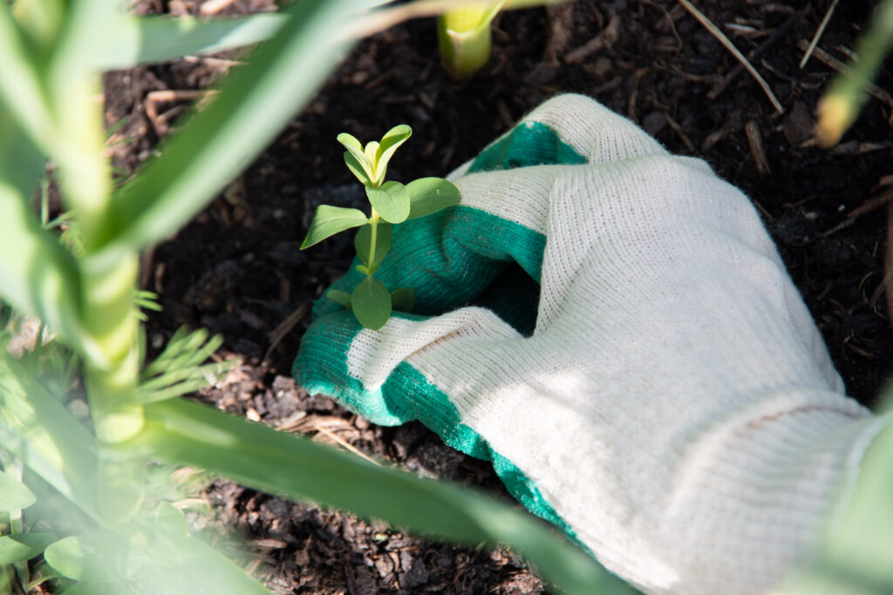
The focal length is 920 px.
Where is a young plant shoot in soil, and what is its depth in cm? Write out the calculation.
Position in the image: (378, 222)
Endpoints: (362, 324), (396, 125)
Size in pixels = sqrt((396 - 362)**2 + (324 - 125)**2) = 202 px
Actual size ~ 6.2 cm
Depth = focal length * actual size / size in pixels = 920 * 6.2 / 202 = 28.2 cm
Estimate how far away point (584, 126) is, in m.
0.320
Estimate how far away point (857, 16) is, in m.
0.370
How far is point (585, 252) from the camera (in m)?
0.278
